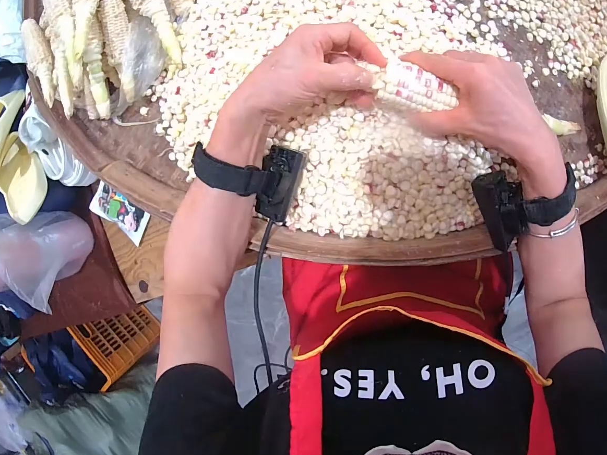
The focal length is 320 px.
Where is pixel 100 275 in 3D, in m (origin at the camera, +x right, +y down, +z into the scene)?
(-0.352, 0.087, 0.471)

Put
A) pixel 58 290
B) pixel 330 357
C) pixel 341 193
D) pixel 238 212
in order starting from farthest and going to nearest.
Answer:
pixel 58 290
pixel 341 193
pixel 238 212
pixel 330 357

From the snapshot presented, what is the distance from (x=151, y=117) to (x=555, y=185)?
447 mm

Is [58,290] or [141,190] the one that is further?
[58,290]

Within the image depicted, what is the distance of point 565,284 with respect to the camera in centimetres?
22.5

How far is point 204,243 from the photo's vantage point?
0.27m

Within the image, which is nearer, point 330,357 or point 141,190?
point 330,357

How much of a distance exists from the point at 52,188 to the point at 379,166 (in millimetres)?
509

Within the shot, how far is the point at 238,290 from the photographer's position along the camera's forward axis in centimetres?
114.2

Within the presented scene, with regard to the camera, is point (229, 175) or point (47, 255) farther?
point (47, 255)

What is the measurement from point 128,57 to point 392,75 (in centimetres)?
29.7

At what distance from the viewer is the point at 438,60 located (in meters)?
0.21

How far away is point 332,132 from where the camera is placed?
301 millimetres

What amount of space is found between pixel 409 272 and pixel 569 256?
0.21m

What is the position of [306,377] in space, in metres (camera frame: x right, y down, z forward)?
(0.002, 0.114, 0.224)

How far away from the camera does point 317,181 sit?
1.053ft

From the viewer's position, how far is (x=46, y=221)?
14.41 inches

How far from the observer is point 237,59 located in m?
0.31

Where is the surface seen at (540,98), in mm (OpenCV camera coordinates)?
(258, -137, 254)

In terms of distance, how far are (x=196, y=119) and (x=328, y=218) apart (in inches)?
7.37

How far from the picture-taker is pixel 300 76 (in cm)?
21.2

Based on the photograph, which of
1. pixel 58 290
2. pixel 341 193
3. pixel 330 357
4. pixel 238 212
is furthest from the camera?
pixel 58 290

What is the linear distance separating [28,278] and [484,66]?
1.762 ft
